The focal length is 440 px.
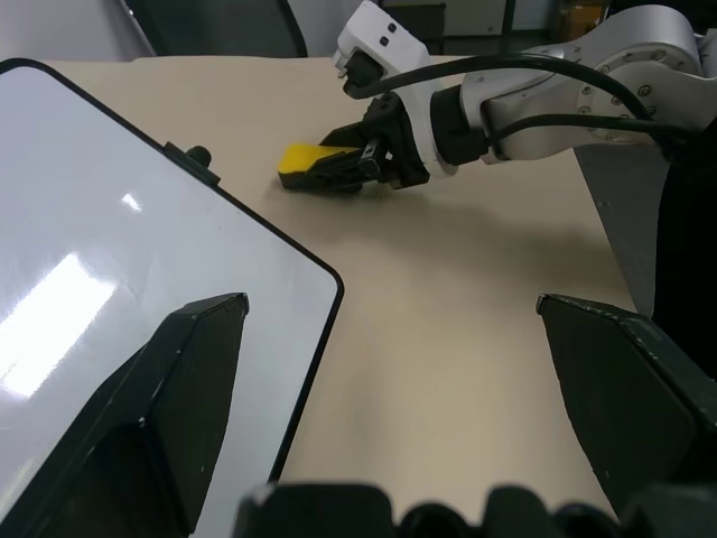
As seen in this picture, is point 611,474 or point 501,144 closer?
point 611,474

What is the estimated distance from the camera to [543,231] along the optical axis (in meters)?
0.324

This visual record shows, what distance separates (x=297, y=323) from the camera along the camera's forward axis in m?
0.233

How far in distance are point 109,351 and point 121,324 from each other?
0.48 inches

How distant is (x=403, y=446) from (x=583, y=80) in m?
0.208

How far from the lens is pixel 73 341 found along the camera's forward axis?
0.162 metres

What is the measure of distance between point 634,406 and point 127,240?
195 millimetres

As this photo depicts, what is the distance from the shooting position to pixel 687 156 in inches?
9.47

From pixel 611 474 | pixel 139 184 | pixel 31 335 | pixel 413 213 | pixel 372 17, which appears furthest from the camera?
pixel 413 213

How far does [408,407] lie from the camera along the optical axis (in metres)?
0.232

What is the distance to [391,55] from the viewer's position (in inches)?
10.40

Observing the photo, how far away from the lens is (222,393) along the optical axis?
85mm

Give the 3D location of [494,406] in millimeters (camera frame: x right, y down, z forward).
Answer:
(73, 72, 234)

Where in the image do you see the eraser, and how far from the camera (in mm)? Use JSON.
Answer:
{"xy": [305, 160], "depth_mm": 355}

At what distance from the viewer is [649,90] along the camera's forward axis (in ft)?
0.750

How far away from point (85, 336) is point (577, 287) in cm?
27.7

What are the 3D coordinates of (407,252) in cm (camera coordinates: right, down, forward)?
(3.5, -1.3, 30.9)

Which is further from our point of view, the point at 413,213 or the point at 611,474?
the point at 413,213
